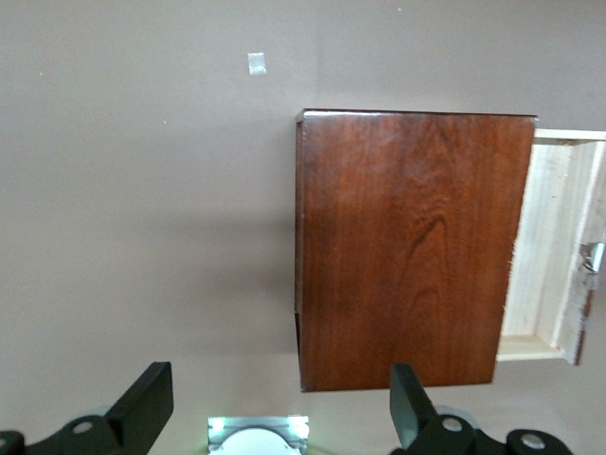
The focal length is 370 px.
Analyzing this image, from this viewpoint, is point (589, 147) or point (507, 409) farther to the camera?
point (507, 409)

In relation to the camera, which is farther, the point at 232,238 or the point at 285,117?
the point at 232,238

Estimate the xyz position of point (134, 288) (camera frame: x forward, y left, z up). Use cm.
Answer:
(63.9, 29.1, -10.6)

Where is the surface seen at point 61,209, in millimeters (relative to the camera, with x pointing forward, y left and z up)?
(599, 391, 30)

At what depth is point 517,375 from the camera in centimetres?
73.8

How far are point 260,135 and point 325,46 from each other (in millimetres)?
167

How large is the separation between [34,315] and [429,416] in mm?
735

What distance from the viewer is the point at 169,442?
2.363ft

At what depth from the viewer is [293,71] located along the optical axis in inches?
22.55

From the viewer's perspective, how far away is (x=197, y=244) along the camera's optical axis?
2.060 ft

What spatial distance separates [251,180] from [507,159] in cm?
37.0

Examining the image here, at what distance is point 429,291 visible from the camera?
1.467ft

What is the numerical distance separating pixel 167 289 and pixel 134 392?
1.807 feet

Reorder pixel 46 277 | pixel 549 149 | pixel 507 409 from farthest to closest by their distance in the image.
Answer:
1. pixel 507 409
2. pixel 46 277
3. pixel 549 149

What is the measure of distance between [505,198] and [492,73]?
282 millimetres

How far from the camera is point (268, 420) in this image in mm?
724

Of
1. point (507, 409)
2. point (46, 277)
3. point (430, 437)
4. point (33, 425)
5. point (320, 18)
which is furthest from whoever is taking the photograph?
point (507, 409)

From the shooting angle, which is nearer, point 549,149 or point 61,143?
point 549,149

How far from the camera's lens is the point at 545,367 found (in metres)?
0.737

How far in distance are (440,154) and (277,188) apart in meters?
0.284

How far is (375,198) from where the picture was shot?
41.4cm

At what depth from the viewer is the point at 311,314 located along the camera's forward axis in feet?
1.453

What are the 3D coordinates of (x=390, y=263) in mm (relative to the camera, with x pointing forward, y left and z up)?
(434, -102, -43)
